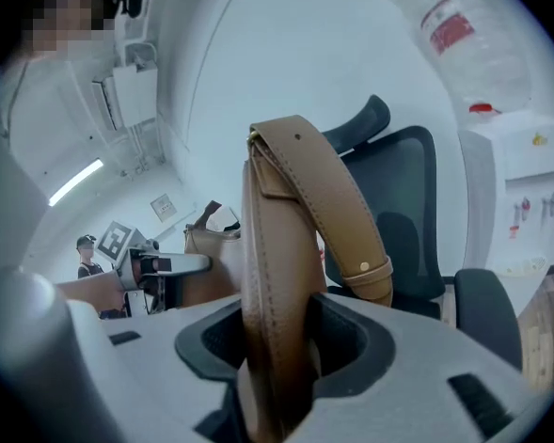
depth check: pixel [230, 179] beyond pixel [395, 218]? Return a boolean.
true
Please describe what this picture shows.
The picture shows a wide-angle view from a gripper in a white-walled indoor room, with a brown leather item bearing a strap in front of it and furniture in the background.
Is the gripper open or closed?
Closed around an object.
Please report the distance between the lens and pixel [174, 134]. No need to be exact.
187 cm
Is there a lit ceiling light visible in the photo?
Yes, a lit ceiling light is visible.
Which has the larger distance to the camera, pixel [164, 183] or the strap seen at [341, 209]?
pixel [164, 183]
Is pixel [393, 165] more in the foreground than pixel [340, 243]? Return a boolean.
false
